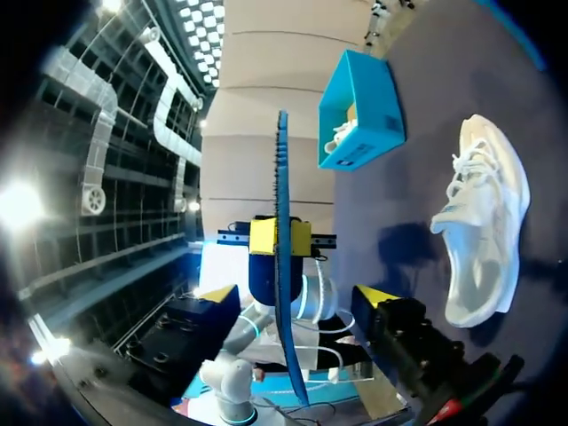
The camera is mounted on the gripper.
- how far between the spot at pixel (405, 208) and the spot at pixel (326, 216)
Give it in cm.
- 165.4 cm
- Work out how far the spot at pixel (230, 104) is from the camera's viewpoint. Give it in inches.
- 68.1 in
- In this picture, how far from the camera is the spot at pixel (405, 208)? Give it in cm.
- 40.1 cm
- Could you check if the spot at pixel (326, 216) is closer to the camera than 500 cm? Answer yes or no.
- yes
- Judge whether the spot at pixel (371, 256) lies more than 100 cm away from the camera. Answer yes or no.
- no
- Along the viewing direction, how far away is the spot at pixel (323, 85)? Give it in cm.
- 186.4 cm
